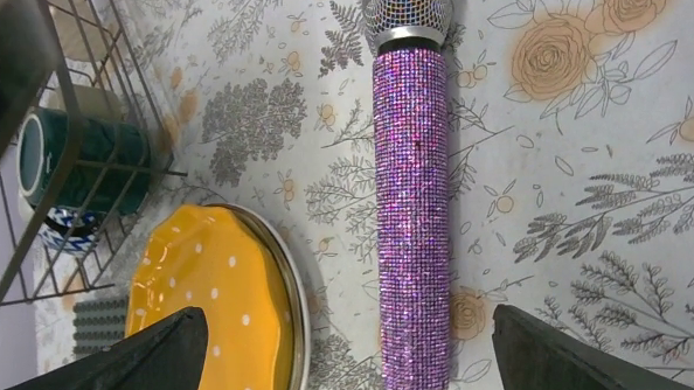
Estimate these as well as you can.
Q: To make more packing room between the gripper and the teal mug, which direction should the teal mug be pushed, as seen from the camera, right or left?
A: left
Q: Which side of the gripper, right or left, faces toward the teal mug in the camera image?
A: left
